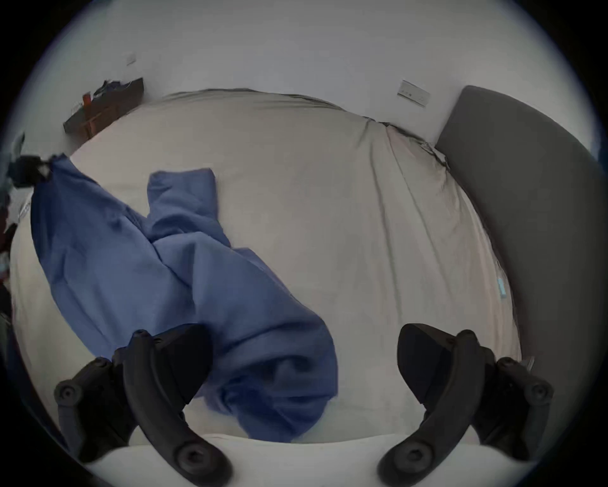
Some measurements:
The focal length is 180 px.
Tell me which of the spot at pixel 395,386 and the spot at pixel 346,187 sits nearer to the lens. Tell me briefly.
Should be the spot at pixel 395,386.
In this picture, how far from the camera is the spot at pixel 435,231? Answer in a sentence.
That's 30.3 cm.
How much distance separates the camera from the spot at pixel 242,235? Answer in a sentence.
The camera is 20.4 cm from the spot at pixel 242,235.
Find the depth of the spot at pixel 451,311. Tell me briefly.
Approximately 20.6 cm.
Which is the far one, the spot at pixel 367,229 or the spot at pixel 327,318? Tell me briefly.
Probably the spot at pixel 367,229.
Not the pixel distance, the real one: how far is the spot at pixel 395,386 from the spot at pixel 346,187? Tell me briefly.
About 30.5 cm, straight-line.
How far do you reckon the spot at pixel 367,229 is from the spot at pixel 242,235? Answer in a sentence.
My estimate is 17.5 cm.
